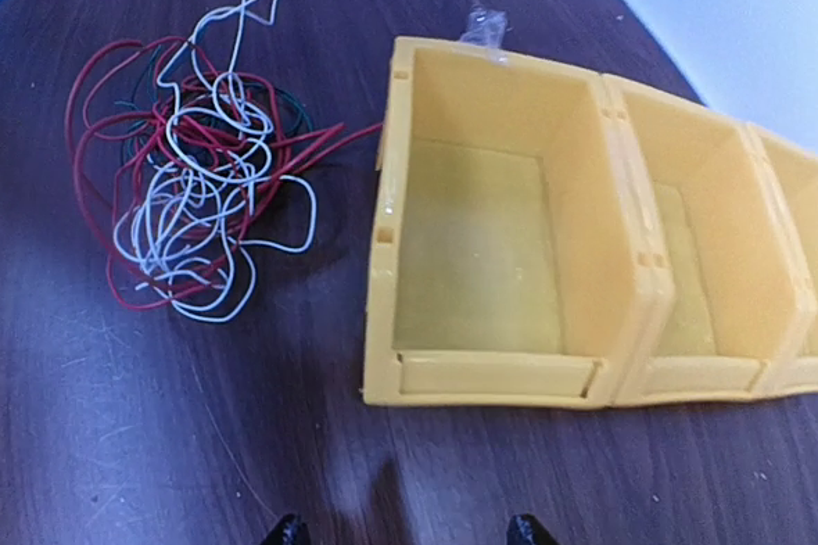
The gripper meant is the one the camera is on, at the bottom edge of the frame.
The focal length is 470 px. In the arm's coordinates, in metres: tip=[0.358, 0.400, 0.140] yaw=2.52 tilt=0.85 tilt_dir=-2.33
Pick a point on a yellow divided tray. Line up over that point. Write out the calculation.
Yellow divided tray: pixel (589, 244)
Where the gripper would land: (368, 514)
Offset right in the image ≈ 0.110 m
Offset up in the image ≈ 0.128 m
Image right, in the arm's axes = (cos(yaw), sin(yaw)) = (cos(2.52), sin(2.52)) = (-0.813, 0.582)
Image up, in the arm's axes = (-sin(yaw), cos(yaw)) = (-0.582, -0.813)
Move = offset right × image right + offset up × image up = 0.110 × (-0.813, 0.582) + 0.128 × (-0.582, -0.813) = (-0.164, -0.040) m
Goal = tip + move = (0.358, 0.400) + (-0.164, -0.040) = (0.194, 0.360) m
Distance to move = √((-0.164)² + (-0.040)²) = 0.169 m
Lined up already (within 0.02 m)? 0.169 ≥ 0.02, so no
